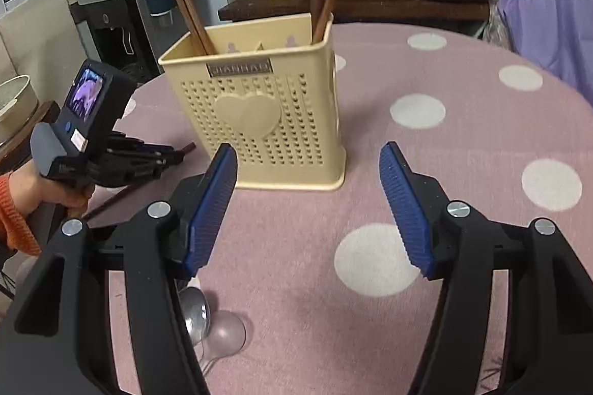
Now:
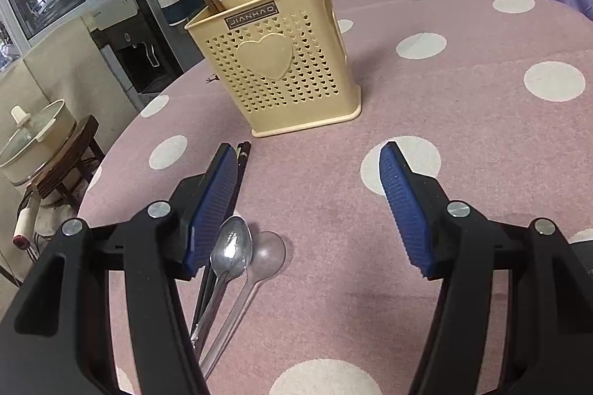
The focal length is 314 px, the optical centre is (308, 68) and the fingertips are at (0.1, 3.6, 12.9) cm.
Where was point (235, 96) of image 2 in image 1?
[206, 143]
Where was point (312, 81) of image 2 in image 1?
[296, 147]
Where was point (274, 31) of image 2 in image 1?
[263, 91]
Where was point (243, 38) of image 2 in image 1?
[224, 90]
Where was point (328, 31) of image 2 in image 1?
[325, 101]
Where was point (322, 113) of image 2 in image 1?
[301, 179]
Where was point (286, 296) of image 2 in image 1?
[243, 377]
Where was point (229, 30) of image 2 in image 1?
[210, 77]
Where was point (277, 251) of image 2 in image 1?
[235, 331]
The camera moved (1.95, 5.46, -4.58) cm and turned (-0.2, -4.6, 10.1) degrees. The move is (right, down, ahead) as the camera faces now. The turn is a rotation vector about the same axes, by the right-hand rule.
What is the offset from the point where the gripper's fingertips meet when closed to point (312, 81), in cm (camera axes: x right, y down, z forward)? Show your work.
Match in image 1: (296, 147)
Lens distortion: small
With the camera's turn undone = (296, 147) rotated by (0.2, 4.6, -10.1) degrees = (335, 145)
Shift in y = 145 - 81 = 64 px
Pixels from centre = 145 - 68 = 77 px
Depth = (focal length · move down - pixels from centre · move ahead) / shift = (314 · 5.46 - 77 · (-4.58)) / 64 = (1714.44 - (-352.66)) / 64 = 2067.1 / 64 = 32.3 cm
Right of the camera = (x - centre x) · depth / focal length = (312 - 308) · 32.3 / 314 = 0.4 cm
Down from the camera = (y - centre y) · depth / focal length = (81 - 68) · 32.3 / 314 = 1.3 cm
Offset = (right, down, depth) - fingertips = (0.4, 1.3, 32.3) - (0.1, 3.6, 12.9) = (0.3, -2.3, 19.4) cm
If I closed now, would that point be between the fingertips? no
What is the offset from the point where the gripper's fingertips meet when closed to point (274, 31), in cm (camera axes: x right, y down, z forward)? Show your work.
Match in image 1: (263, 91)
Lens distortion: small
With the camera's turn undone = (263, 91) rotated by (0.2, 4.6, -10.1) degrees = (293, 95)
Shift in y = 95 - 31 = 64 px
Pixels from centre = 95 - 68 = 27 px
Depth = (focal length · move down - pixels from centre · move ahead) / shift = (314 · 5.46 - 27 · (-4.58)) / 64 = (1714.44 - (-123.66)) / 64 = 1838.1 / 64 = 28.7 cm
Right of the camera ≈ -3.2 cm
Down from the camera ≈ -3.5 cm
Offset = (right, down, depth) - fingertips = (-3.2, -3.5, 28.7) - (0.1, 3.6, 12.9) = (-3.3, -7.1, 15.8) cm
If I closed now, would that point be between the fingertips? no
